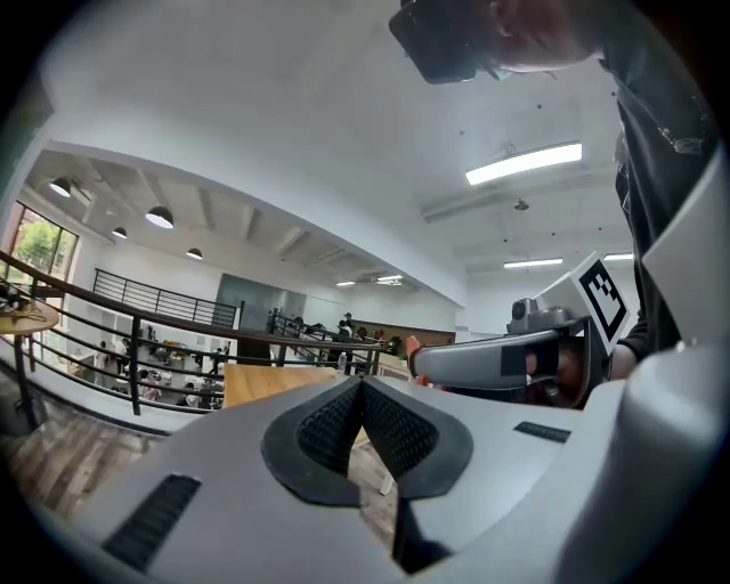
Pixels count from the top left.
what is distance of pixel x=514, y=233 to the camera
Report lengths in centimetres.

255.7 centimetres.

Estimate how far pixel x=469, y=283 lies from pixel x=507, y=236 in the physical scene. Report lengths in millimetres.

1742 millimetres.

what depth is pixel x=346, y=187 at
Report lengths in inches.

70.7 inches.

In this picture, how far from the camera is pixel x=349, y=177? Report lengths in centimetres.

183.4 centimetres.

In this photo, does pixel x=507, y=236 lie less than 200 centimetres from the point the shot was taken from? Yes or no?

No.

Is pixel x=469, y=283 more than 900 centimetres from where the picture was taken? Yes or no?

No.

